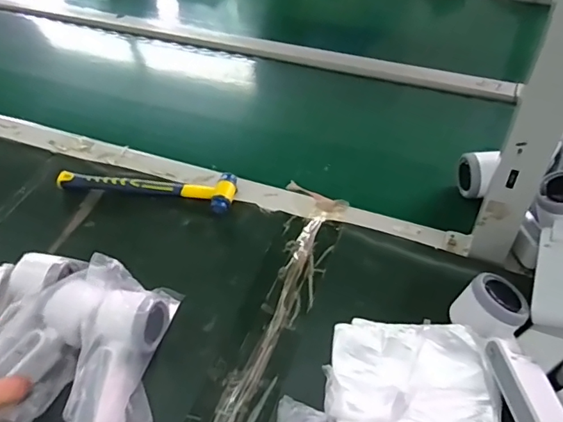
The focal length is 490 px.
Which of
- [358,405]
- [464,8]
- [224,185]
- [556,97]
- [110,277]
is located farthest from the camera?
[464,8]

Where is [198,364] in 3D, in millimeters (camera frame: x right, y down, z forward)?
(-86, 159, 519)

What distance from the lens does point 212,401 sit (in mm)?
489

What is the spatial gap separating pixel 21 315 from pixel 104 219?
0.573 feet

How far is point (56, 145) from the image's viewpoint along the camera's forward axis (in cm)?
75.2

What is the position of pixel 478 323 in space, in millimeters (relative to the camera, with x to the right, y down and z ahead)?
(188, 107, 469)

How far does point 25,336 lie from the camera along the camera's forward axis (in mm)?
494

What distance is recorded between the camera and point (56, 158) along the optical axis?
732 mm

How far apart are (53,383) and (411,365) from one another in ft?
1.166

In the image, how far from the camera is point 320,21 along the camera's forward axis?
1.263 meters

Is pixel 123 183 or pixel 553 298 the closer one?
pixel 553 298

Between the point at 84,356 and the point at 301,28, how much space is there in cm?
106.4

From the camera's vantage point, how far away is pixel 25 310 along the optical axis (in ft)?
1.664

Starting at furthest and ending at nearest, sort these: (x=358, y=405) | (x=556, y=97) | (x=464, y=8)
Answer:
(x=464, y=8) > (x=358, y=405) > (x=556, y=97)

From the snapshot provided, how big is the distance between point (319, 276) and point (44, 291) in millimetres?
292

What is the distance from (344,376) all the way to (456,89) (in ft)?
1.783

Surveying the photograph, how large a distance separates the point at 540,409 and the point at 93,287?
41.7 cm

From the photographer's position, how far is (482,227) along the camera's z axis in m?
0.525

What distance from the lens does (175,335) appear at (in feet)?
1.782

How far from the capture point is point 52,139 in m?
0.758

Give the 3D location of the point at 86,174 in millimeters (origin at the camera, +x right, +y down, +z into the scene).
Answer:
(-267, -50, 683)

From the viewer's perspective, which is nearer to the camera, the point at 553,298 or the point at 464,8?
the point at 553,298

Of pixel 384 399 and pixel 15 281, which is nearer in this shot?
pixel 384 399
